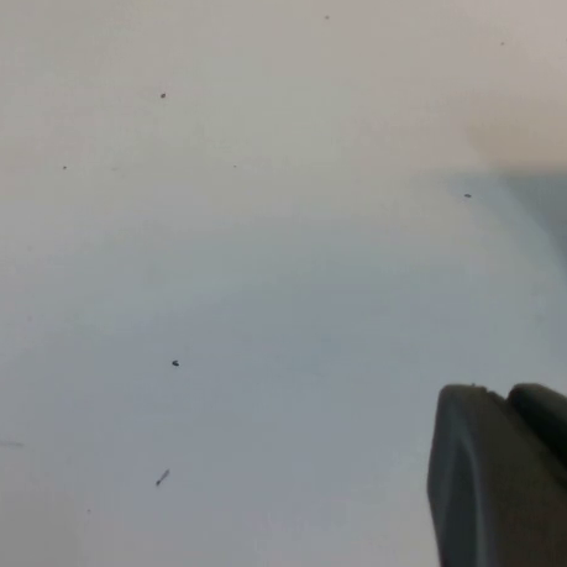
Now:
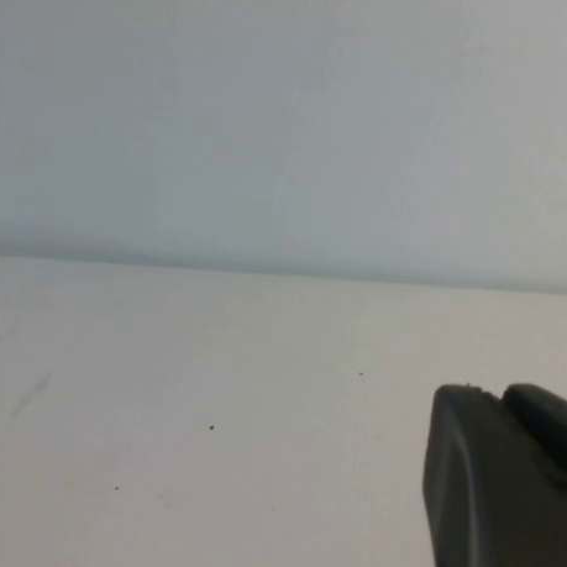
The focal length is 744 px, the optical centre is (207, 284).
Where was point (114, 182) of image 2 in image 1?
out of view
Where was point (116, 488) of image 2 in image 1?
[65, 168]
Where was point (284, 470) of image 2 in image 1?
[245, 127]
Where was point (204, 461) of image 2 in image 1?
[157, 130]
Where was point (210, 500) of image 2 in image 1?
[167, 167]
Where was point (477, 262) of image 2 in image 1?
out of view
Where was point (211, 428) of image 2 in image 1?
[163, 95]
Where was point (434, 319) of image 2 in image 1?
out of view
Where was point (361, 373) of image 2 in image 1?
[326, 15]
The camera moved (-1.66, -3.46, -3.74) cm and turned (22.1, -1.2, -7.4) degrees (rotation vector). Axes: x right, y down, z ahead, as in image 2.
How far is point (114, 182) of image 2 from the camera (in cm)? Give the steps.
In image 1: out of view, so can't triangulate
Depth by eye ≈ 75.1 cm
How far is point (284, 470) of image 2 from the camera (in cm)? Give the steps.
In image 1: (245, 127)
Lens distortion: small
Corrected for the turn = (245, 127) rotated by (-22.1, 1.2, 7.4) degrees = (262, 424)
Shift in y = 424 - 470 = -46 px
Pixels from centre = 424 - 284 = 140 px
Depth = (focal length · move down - pixels from centre · move ahead) / shift = (744 · (-3.46) - 140 · (-3.74)) / (-46) = (-2574.24 - (-523.6)) / (-46) = -2050.64 / (-46) = 44.6 cm
